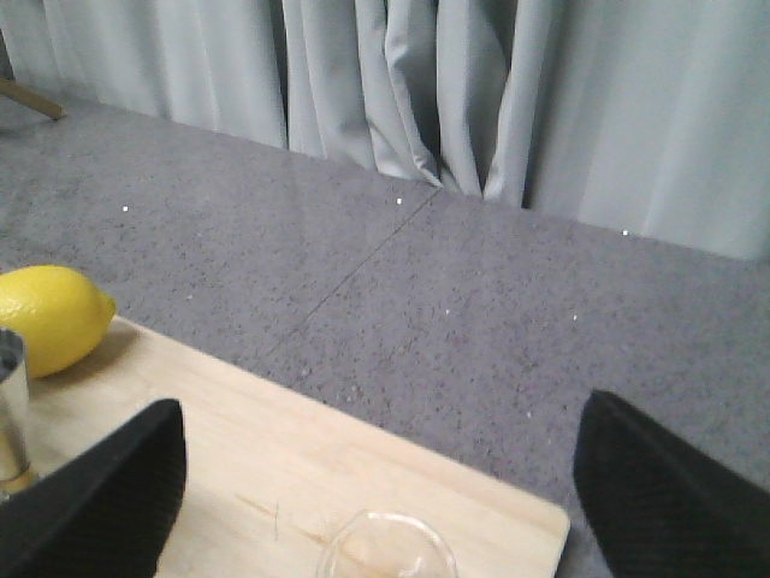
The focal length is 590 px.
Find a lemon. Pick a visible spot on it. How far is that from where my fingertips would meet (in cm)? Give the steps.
Where the fingertips would meet: at (392, 436), depth ≈ 11.7 cm
Lemon: at (52, 304), depth ≈ 33.5 cm
Ahead = object depth - fingertip depth = 33.5 - 11.7 = 21.8 cm
Right of the fingertips ≈ -19.1 cm
Down from the fingertips ≈ -1.6 cm
Distance = sqrt(ahead^2 + right^2 + down^2) = sqrt(21.8^2 + (-19.1)^2 + (-1.6)^2) = 29.0 cm
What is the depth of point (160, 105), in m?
0.77
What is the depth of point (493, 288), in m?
0.47
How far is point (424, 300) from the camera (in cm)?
46.0
